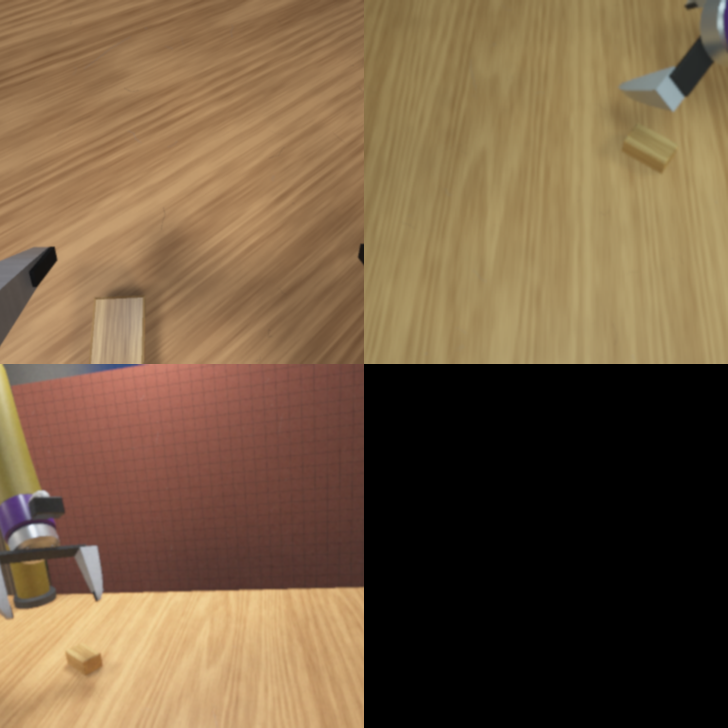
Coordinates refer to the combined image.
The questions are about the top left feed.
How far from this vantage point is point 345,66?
314mm

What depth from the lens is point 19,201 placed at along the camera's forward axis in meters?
0.230

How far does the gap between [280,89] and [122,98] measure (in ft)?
0.484

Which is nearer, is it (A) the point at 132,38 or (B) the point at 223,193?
(B) the point at 223,193

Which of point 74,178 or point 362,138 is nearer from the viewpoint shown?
point 74,178

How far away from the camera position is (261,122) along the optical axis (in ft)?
0.908

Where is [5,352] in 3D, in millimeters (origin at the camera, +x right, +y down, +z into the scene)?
(-105, 102, 195)

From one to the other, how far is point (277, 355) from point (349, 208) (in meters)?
0.130

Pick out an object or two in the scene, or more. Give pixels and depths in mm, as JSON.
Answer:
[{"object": "block", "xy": [118, 330], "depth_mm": 183}]

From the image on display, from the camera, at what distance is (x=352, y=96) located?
0.300 m

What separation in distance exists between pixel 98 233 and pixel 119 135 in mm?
81

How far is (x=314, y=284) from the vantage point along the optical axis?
22.6 centimetres

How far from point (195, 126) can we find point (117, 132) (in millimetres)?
66

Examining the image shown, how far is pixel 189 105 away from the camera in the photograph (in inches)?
10.86

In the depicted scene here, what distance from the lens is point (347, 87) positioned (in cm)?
30.3

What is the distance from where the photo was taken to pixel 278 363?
20.5cm

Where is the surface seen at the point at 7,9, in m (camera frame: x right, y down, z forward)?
(-0.157, -0.156, 0.295)
